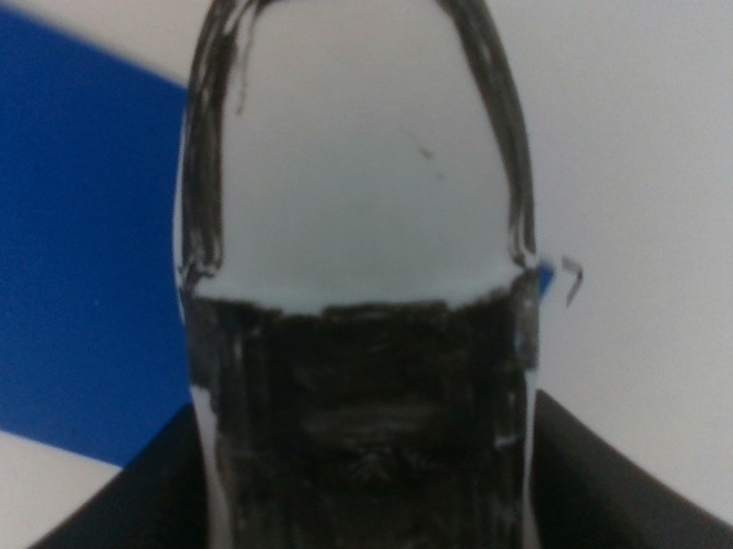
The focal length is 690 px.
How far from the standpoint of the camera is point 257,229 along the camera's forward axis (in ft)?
0.28

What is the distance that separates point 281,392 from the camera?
0.272ft

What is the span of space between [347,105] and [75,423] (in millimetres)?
144

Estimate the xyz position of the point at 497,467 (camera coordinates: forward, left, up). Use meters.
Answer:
(0.113, -0.021, -0.031)

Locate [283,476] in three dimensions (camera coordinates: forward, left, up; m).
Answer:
(0.082, 0.010, -0.024)

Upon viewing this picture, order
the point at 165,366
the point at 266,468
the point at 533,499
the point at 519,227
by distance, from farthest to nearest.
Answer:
the point at 519,227, the point at 165,366, the point at 533,499, the point at 266,468

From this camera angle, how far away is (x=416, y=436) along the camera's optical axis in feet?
0.27

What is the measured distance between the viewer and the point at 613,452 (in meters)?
0.09

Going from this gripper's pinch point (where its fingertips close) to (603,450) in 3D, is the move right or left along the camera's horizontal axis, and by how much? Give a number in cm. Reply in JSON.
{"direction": "right", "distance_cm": 3.1}

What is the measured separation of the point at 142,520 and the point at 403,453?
32 millimetres

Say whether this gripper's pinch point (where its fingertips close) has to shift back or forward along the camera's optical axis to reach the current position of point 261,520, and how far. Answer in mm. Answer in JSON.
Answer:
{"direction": "back", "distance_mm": 38}

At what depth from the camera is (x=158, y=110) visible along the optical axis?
0.17 meters

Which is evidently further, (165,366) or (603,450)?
(165,366)

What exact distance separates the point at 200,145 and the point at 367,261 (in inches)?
1.10

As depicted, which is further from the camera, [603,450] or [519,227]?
[519,227]

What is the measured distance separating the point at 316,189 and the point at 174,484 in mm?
43

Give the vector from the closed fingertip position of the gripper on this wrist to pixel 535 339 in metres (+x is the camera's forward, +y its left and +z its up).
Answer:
(0.104, -0.053, 0.010)

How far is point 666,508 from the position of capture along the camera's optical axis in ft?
0.27

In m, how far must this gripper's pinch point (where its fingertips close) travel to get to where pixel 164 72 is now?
0.11

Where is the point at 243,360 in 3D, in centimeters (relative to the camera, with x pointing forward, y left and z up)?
(8.4, 1.5, -1.1)

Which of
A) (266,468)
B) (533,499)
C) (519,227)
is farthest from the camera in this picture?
(519,227)

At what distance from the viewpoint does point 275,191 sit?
0.281 feet

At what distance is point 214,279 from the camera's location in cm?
8.8

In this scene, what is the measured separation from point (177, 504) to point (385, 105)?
0.06 m

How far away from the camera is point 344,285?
84 mm

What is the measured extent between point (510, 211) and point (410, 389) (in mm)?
151
